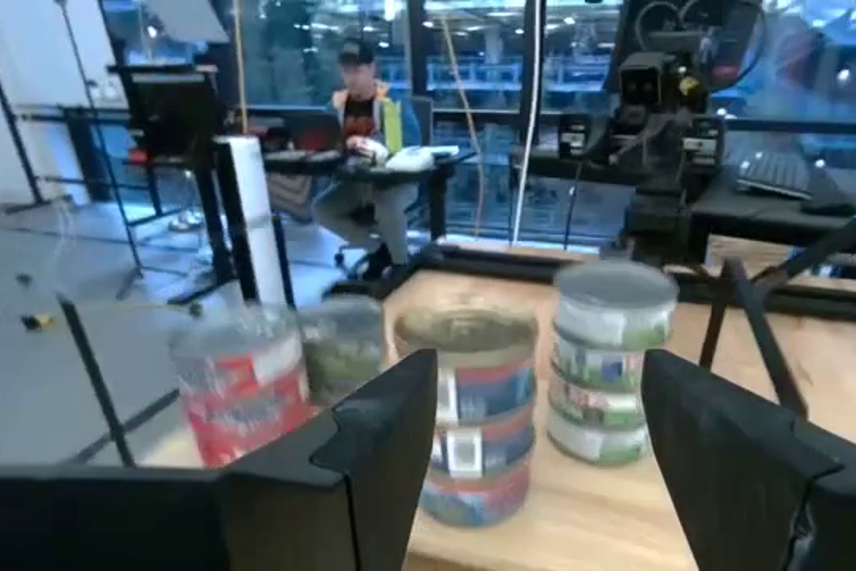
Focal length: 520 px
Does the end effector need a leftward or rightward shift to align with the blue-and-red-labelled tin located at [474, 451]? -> left
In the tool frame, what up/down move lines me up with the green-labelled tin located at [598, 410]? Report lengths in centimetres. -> down by 14.2 centimetres
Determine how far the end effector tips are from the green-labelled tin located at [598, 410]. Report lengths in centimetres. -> 26.0 centimetres
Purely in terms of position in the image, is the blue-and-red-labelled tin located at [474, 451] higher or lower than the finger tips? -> lower
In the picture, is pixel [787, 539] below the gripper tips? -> yes
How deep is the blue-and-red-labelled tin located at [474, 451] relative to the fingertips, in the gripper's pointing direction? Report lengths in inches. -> 5.7 inches
